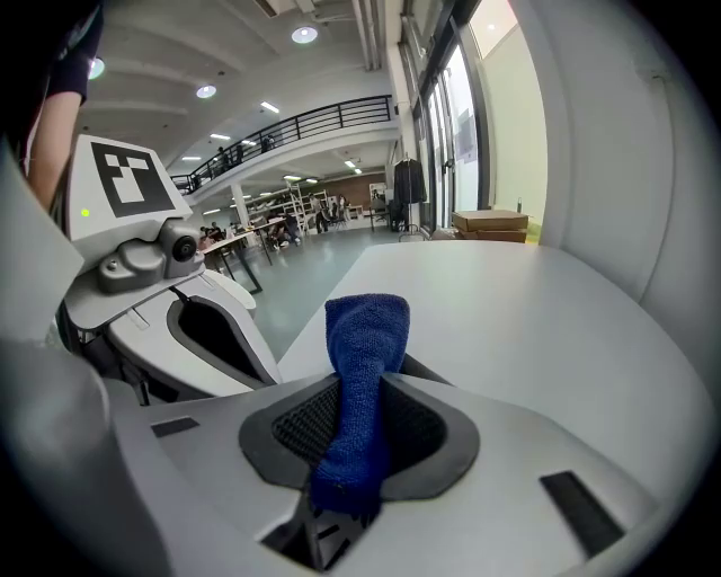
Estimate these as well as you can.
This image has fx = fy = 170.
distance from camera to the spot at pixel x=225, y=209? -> 4323 mm
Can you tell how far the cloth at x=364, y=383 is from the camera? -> 94 mm
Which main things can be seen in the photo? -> Gripper, blue cloth, table, marker, camera, boxes, railing, lights
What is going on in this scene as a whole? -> A gripper holds a folded blue cloth over a smooth pale table, with another white device bearing a black-and-white marker at the left. Behind it is a large indoor workspace with a railed upper level, desks, people and ceiling lights. Tall windows or glass doors stand on the right, near some stacked cardboard boxes.
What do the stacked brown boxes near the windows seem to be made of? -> Cardboard
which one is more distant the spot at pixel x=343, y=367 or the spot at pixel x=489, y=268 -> the spot at pixel x=489, y=268
